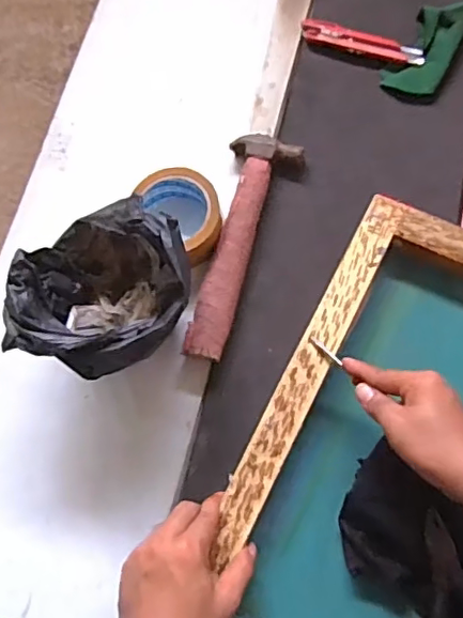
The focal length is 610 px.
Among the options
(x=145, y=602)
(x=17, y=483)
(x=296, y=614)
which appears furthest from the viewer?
(x=17, y=483)

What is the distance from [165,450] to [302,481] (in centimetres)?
14.2

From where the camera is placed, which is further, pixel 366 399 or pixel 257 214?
pixel 257 214

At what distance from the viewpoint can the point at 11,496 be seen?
0.62 metres

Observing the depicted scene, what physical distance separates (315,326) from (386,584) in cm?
24.4

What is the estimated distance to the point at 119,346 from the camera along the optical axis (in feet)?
1.79

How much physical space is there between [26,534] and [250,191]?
42.0 centimetres

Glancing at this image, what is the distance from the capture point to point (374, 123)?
2.274ft

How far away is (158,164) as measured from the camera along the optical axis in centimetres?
71.8

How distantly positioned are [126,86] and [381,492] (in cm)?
54.6

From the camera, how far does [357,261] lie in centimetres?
61.9

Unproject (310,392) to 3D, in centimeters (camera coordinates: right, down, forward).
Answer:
(7.6, 8.1, 58.6)

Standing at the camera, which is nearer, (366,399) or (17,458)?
(366,399)

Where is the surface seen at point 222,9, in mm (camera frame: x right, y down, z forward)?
(-10, -376, 763)

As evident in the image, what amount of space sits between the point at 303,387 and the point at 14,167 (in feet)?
1.45

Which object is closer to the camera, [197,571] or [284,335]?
[197,571]

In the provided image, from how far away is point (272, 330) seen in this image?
2.113 ft

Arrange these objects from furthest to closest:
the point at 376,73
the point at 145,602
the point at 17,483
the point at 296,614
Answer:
the point at 376,73
the point at 17,483
the point at 296,614
the point at 145,602

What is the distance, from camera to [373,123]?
693 mm

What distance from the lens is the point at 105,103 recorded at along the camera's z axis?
74.2 cm

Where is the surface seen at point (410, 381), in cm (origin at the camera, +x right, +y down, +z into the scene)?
(15.2, 6.1, 51.6)

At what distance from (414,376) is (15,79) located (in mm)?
612

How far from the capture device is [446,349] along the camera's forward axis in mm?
616
